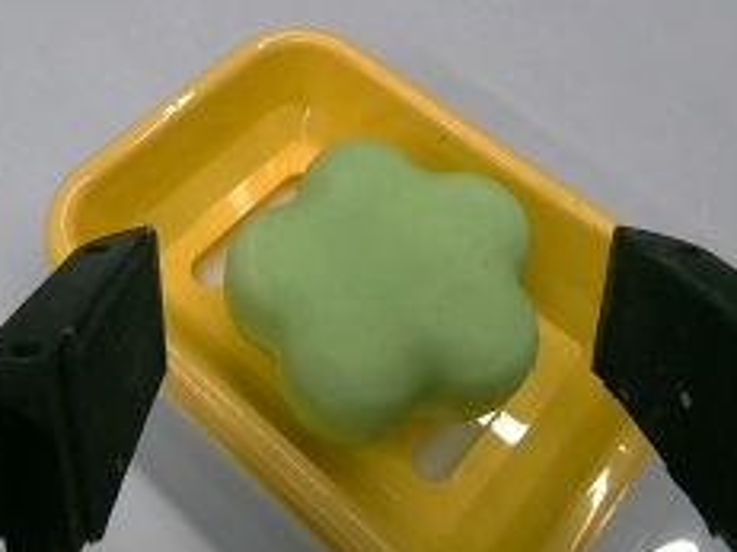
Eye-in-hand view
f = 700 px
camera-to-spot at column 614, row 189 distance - 20.5 centimeters
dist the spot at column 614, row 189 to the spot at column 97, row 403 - 17.1 centimeters
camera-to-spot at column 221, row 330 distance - 16.4 centimeters
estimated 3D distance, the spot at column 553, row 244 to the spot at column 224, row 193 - 8.3 centimeters
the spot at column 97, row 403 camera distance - 7.1 centimeters
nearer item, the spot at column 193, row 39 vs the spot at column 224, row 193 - the spot at column 224, row 193
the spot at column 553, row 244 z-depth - 16.5 centimeters
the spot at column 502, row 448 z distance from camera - 15.9 centimeters
